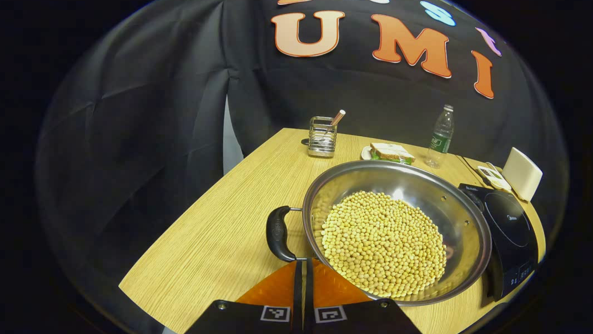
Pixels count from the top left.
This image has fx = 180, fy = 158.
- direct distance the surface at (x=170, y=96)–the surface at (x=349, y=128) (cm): 75
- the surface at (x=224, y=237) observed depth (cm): 23
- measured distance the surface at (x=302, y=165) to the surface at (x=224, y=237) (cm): 28
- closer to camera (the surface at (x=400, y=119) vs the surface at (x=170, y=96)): surface at (x=170, y=96)
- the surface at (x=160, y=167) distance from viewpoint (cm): 49
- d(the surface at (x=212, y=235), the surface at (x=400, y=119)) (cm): 81
